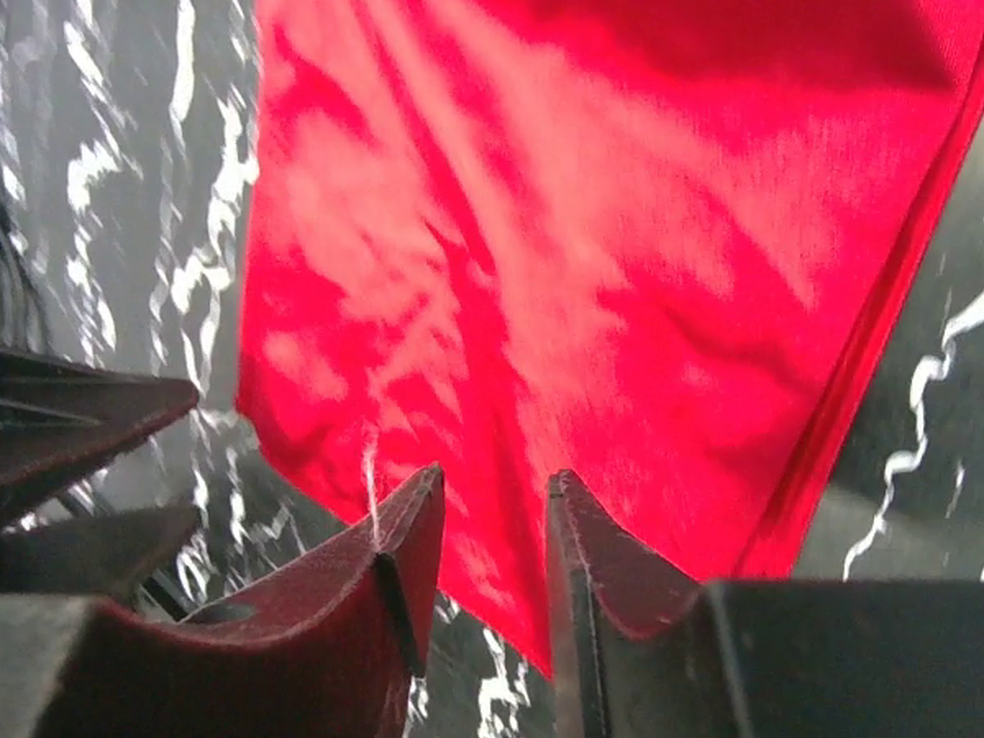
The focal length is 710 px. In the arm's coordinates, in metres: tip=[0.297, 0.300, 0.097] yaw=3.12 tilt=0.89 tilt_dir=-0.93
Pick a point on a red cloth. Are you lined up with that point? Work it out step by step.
Red cloth: pixel (599, 195)
Spot straight below the gripper: (651, 416)
Offset right in the picture ≈ -0.019 m
Offset up in the picture ≈ 0.064 m
Picture right, in the arm's axes = (cos(yaw), sin(yaw)) = (cos(3.12), sin(3.12)) = (-1.000, 0.022)
Picture up, in the arm's axes = (-sin(yaw), cos(yaw)) = (-0.022, -1.000)
Move = offset right × picture right + offset up × picture up = -0.019 × (-1.000, 0.022) + 0.064 × (-0.022, -1.000) = (0.018, -0.064) m
Target = tip + move = (0.297, 0.300) + (0.018, -0.064) = (0.315, 0.236) m
Distance to move = √(0.018² + (-0.064)²) = 0.066 m
Lined up (within 0.02 m)? 0.066 ≥ 0.02, so no
